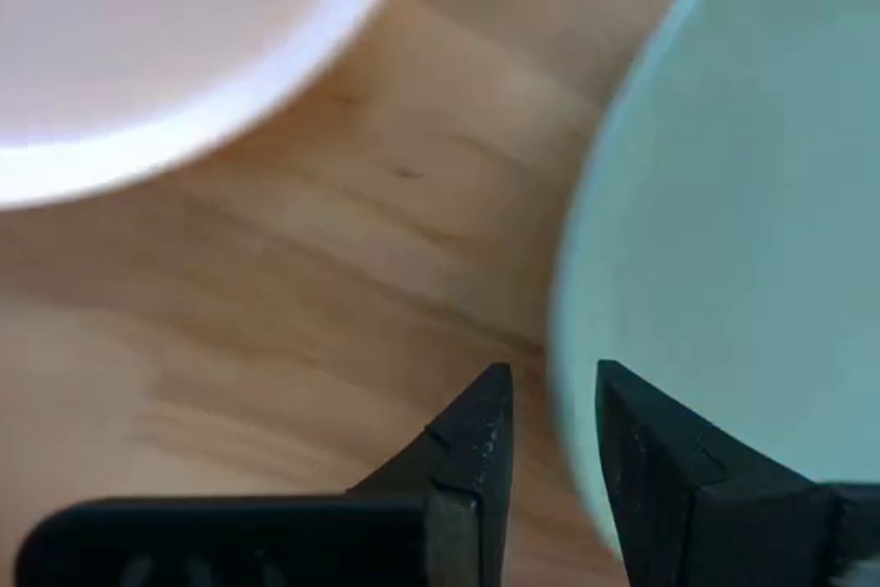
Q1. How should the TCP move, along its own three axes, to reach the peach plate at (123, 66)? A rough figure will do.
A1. left: 3 inches / up: 2 inches / forward: 0 inches

